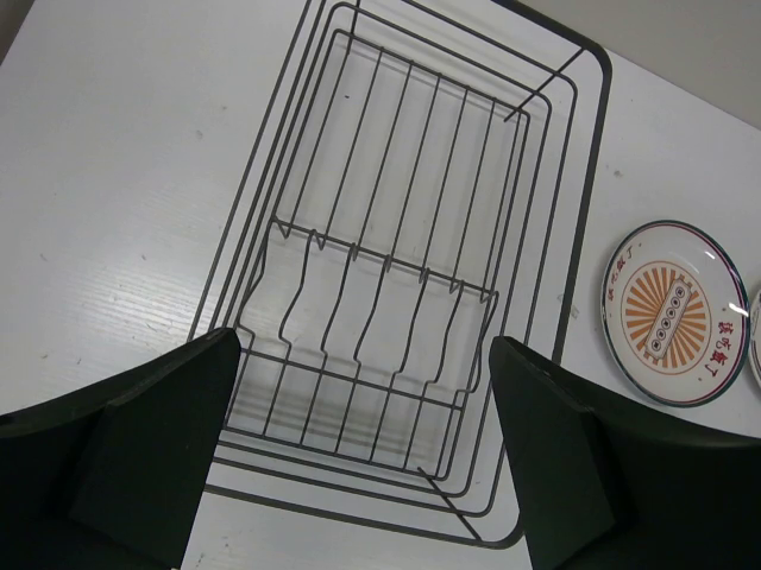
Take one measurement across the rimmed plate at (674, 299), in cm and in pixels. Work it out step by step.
Real size ≈ 20.6 cm
Opposite edges: (675, 221), (675, 405)
Size in pixels = 405 - 221 = 184 px
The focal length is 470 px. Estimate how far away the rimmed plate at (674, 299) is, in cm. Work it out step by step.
Depth = focal length * real size / size in pixels = 470 * 20.6 / 184 = 52.6 cm
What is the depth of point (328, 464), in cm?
39.7
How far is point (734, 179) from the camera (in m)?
0.57
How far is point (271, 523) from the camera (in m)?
0.38
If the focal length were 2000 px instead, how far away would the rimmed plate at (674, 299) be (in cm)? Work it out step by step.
Depth = focal length * real size / size in pixels = 2000 * 20.6 / 184 = 223.9 cm
